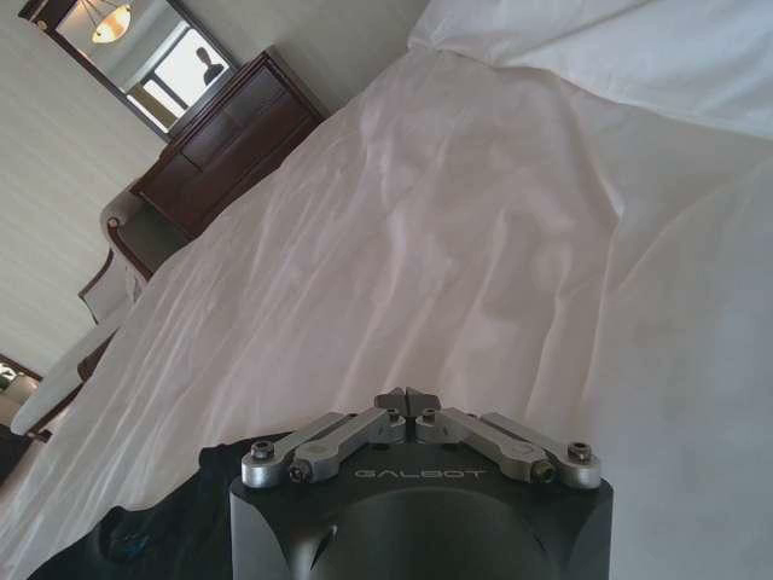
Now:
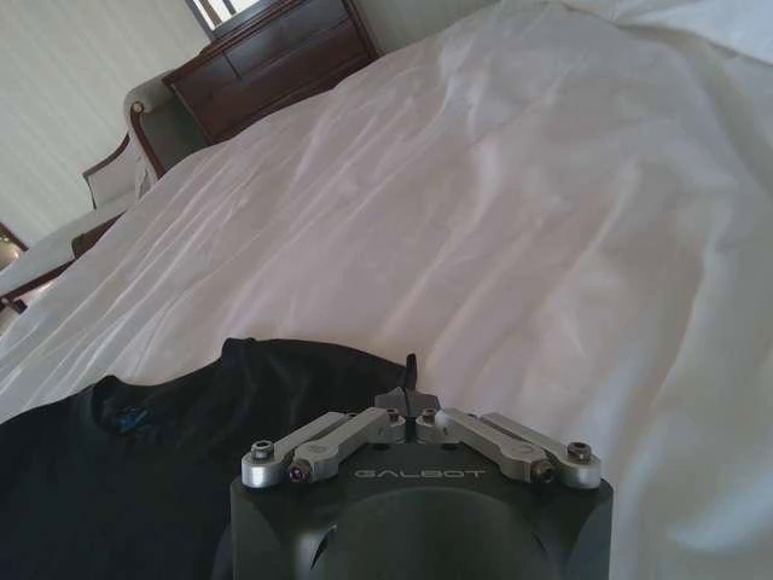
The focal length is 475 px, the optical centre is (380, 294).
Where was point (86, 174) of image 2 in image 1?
[81, 294]
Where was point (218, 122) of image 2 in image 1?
[191, 215]
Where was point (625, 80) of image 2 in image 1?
[497, 129]
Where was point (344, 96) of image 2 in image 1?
[287, 176]
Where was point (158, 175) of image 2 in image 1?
[145, 282]
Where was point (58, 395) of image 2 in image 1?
[77, 535]
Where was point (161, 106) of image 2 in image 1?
[135, 215]
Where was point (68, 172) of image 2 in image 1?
[64, 296]
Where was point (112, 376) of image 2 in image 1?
[118, 506]
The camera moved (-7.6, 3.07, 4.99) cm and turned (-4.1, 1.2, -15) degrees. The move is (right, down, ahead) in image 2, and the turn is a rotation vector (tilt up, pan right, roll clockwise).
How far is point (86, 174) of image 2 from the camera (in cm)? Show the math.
Match in image 1: (81, 294)
Lens distortion: small
Without the rotation = (81, 294) rotated by (4.1, -1.2, 15) degrees = (79, 180)
Shift in x = 79 − 86 = -7 px, too small to triangulate
Depth ≈ 343.3 cm
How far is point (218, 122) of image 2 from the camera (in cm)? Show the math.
Match in image 1: (191, 215)
Lens distortion: small
Without the rotation = (191, 215) rotated by (4.1, -1.2, 15) degrees = (208, 130)
Shift in x = 208 − 218 = -10 px
Pixels from centre = 208 − 380 = -172 px
Depth = (focal length × move right − pixels from centre × move ahead) ÷ shift = (475 × (-7.6) − (-172) × 4.99) ÷ (-10) = (-3610 − (-858.28)) ÷ (-10) = -2751.72 ÷ (-10) = 275.2 cm
